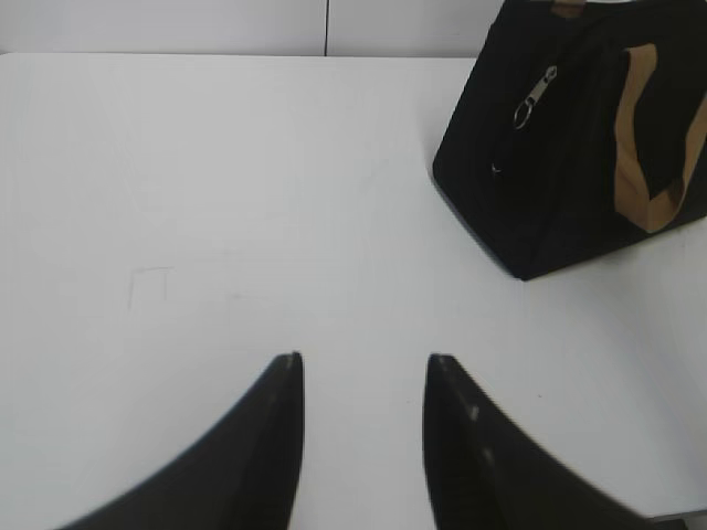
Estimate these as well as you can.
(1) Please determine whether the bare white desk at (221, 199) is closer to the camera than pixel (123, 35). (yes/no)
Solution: Yes.
